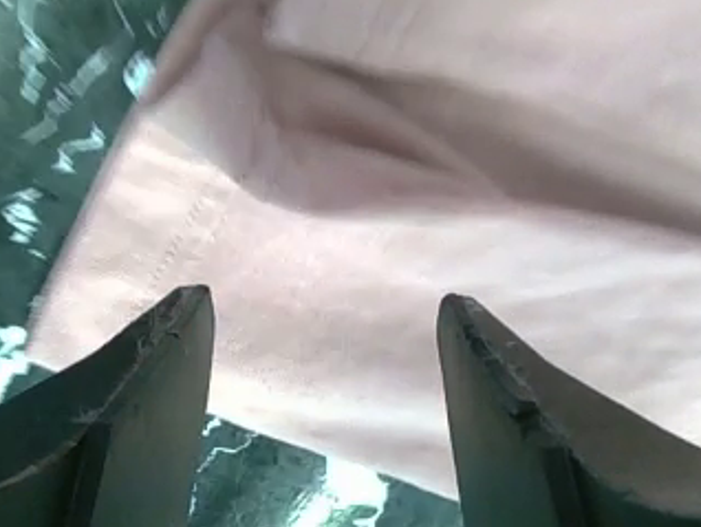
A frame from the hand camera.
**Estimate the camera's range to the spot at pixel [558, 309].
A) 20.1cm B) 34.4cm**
A) 20.1cm

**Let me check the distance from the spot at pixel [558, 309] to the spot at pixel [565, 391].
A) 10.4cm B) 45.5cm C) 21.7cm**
A) 10.4cm

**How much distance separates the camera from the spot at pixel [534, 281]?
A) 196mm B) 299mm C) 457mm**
A) 196mm

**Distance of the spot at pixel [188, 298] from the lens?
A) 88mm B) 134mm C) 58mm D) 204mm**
B) 134mm

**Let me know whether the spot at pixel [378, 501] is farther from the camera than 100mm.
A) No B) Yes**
B) Yes

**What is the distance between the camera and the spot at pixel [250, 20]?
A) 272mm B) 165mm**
B) 165mm

